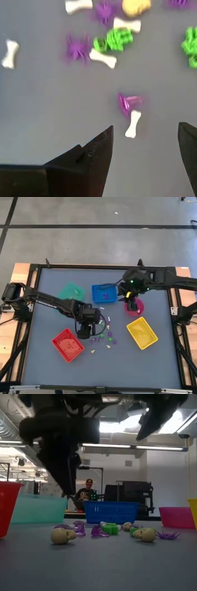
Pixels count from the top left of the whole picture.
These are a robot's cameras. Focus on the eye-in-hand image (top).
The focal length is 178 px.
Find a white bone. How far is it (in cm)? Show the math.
Pixel: (132, 123)
Edge pixels: (129, 137), (136, 110)
Span in pixels = sqrt((136 - 129)^2 + (137 - 110)^2) = 28 px
Real span ≈ 2.6 cm
Depth = focal length * real span / span in pixels = 178 * 2.6 / 28 = 16.5 cm
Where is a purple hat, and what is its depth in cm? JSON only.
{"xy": [127, 102], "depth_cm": 16.1}
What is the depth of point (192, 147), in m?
0.085
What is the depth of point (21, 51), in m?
0.166
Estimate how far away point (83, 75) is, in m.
0.165
